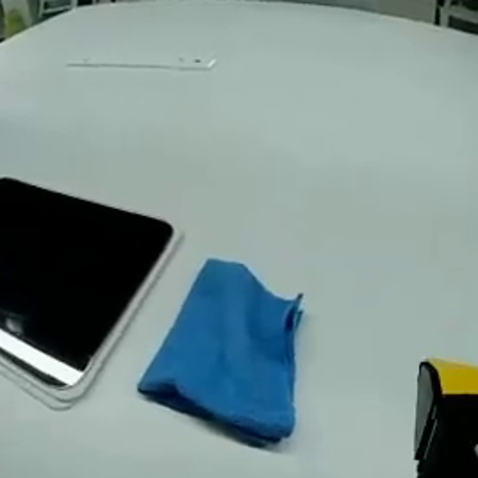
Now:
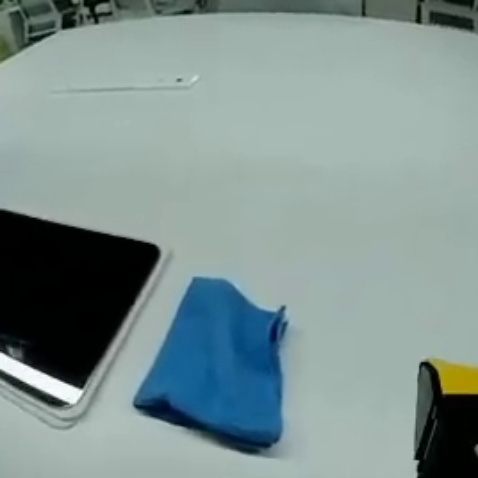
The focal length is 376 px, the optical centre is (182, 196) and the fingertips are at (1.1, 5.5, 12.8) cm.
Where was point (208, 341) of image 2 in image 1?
[221, 326]
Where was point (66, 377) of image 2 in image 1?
[67, 357]
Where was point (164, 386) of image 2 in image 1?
[172, 371]
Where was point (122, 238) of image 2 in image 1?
[134, 214]
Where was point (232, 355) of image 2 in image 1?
[246, 342]
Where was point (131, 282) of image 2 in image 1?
[141, 261]
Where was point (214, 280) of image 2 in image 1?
[230, 264]
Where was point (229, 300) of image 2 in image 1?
[244, 285]
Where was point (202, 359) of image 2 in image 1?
[214, 344]
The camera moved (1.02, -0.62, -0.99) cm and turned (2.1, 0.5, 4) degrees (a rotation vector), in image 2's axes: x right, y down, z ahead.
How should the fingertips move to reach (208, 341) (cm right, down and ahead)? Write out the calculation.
In image 1: (221, 326)
Lens distortion: small
Corrected for the turn = (221, 326) rotated by (-2.1, -0.5, -4) degrees = (228, 339)
Disparity in x = 228 - 208 = 20 px
Pixels from centre = 228 - 182 = 46 px
Depth = (focal length * move right - pixels from centre * move ahead) / disparity = (376 * 1.02 - 46 * (-0.99)) / 20 = (383.52 - (-45.54)) / 20 = 429.06 / 20 = 21.5 cm
Right of the camera ~ 1.6 cm
Down from the camera ~ 8.8 cm
Offset = (right, down, depth) - fingertips = (1.6, 8.8, 21.5) - (1.1, 5.5, 12.8) = (0.5, 3.3, 8.7) cm
Between the fingers? no
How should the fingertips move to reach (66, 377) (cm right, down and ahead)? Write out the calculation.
In image 1: (67, 357)
Lens distortion: too large to triangulate
Estimated depth ~ 22.1 cm
Right of the camera ~ -7.7 cm
Down from the camera ~ 12.0 cm
Offset = (right, down, depth) - fingertips = (-7.7, 12.0, 22.1) - (1.1, 5.5, 12.8) = (-8.8, 6.5, 9.3) cm
Between the fingers? no
